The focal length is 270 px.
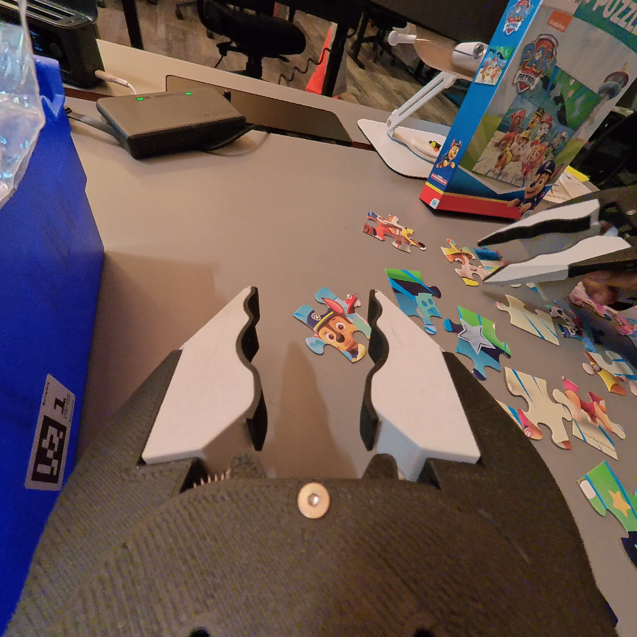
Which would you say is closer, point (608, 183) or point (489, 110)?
point (489, 110)

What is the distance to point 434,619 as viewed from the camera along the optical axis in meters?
0.038

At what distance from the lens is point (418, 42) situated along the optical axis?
0.892ft

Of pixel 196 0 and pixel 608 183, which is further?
pixel 608 183

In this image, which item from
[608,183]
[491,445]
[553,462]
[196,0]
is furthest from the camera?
[608,183]

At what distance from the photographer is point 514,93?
27.4 cm

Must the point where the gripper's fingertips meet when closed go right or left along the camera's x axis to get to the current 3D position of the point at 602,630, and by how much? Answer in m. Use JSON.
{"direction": "right", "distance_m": 0.042}

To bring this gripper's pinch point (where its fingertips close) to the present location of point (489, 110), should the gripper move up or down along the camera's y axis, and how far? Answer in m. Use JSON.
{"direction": "up", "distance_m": 0.202}

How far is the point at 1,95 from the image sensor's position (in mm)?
80

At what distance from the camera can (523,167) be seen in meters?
0.340

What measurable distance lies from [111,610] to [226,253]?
212 millimetres

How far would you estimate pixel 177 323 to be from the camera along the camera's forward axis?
0.581 feet

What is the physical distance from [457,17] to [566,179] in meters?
0.576

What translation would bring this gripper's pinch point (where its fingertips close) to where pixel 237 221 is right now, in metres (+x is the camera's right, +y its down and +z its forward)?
(-0.075, -0.075, 0.093)

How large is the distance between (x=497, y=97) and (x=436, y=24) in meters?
0.093

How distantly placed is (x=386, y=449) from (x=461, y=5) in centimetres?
40.8

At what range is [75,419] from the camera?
128 millimetres

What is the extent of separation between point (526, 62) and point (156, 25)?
11.079ft

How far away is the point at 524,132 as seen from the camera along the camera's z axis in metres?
0.307

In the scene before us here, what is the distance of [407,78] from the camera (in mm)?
3729

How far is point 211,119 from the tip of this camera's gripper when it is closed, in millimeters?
255

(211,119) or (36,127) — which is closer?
(36,127)

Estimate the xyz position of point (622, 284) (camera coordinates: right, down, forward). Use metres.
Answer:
(0.289, -0.032, 0.254)

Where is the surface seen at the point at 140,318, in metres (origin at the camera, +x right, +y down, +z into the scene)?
(-0.115, 0.000, 0.172)

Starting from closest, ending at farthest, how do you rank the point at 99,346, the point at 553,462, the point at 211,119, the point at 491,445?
the point at 491,445 → the point at 99,346 → the point at 553,462 → the point at 211,119

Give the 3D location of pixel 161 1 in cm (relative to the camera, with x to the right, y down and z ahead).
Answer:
(-154.7, -312.4, 263.7)

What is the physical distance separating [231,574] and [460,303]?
0.284 meters
